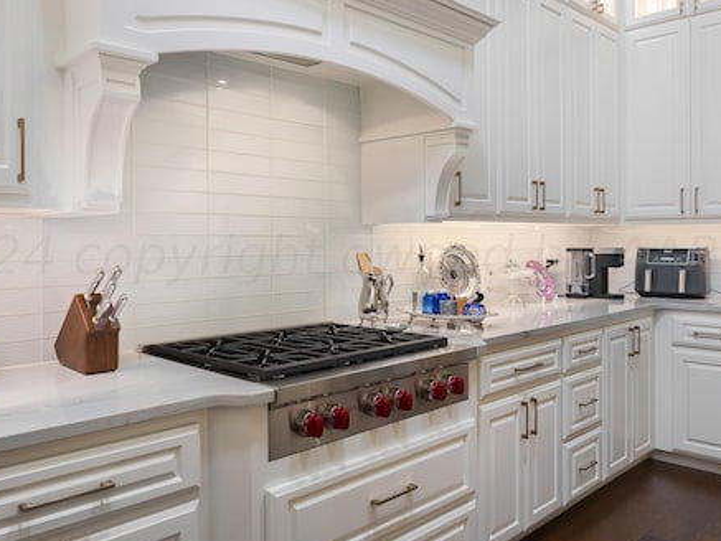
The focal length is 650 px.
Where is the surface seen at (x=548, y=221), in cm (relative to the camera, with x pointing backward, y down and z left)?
(-355, -26, -98)

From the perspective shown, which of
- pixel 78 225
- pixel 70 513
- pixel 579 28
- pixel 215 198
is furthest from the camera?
pixel 579 28

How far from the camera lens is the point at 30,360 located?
71.0 inches

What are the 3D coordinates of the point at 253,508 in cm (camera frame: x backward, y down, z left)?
(-156, 57, 26)

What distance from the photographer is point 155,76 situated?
6.72ft

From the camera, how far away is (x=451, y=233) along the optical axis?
3.34 m

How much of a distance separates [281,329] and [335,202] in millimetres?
617

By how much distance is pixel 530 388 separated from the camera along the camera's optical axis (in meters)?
2.70

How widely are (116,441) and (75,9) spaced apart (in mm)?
1043

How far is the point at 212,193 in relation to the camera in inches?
88.2

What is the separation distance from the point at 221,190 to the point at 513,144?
1584 mm

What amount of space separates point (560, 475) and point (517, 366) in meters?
0.68

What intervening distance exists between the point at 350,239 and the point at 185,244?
0.83m

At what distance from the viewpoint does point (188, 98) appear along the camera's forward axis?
7.06 feet

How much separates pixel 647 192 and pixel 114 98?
3.43 meters

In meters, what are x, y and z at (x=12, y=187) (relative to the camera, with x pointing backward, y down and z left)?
(-1.46, -0.20, 0.82)

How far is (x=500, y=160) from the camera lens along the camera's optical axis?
313 cm

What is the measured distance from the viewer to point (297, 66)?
2.46m

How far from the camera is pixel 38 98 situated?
1511 mm

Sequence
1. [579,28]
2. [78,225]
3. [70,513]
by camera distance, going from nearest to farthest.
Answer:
[70,513] → [78,225] → [579,28]

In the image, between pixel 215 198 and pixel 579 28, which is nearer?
pixel 215 198

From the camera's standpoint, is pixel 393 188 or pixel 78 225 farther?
pixel 393 188

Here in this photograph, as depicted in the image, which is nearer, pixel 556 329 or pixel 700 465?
pixel 556 329
